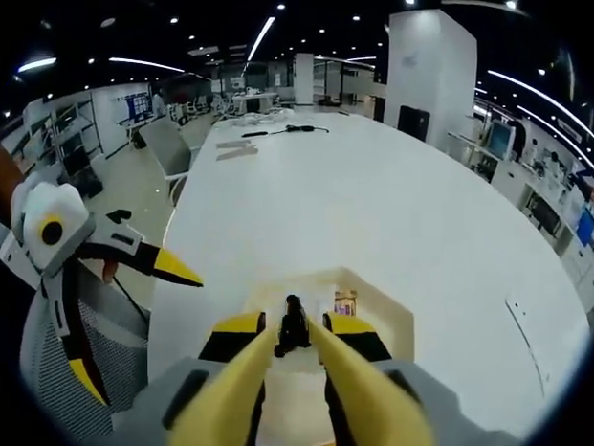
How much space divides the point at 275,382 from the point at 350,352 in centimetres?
16.2

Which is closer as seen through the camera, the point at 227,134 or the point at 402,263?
the point at 402,263

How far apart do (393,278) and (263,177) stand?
1.286ft

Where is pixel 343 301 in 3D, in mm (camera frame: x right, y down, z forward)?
(55, 92, 222)

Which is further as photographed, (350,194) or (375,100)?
(375,100)

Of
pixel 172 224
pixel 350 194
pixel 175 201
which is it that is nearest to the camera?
pixel 172 224

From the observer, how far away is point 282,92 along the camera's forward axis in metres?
5.169

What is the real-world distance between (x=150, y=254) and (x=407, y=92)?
3191mm

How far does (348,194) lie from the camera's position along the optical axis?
0.451m

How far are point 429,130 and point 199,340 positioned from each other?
293.3 centimetres

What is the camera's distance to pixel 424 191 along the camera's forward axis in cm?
47.8

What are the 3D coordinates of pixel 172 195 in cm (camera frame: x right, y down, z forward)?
(-76.3, -17.0, 106.6)

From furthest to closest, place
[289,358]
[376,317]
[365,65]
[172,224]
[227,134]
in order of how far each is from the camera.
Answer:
[365,65]
[227,134]
[172,224]
[376,317]
[289,358]

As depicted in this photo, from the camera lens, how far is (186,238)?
1.100 ft

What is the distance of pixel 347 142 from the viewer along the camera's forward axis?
0.780 metres

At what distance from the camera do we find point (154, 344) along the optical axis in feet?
0.591

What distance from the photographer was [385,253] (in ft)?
1.021

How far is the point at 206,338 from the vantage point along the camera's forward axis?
0.201 meters

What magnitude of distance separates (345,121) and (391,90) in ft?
6.983

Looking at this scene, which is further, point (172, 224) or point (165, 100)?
point (165, 100)

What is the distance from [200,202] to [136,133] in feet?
18.781

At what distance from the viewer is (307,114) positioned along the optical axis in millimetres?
1353

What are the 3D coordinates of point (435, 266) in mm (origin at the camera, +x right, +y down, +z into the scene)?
(239, 74, 282)
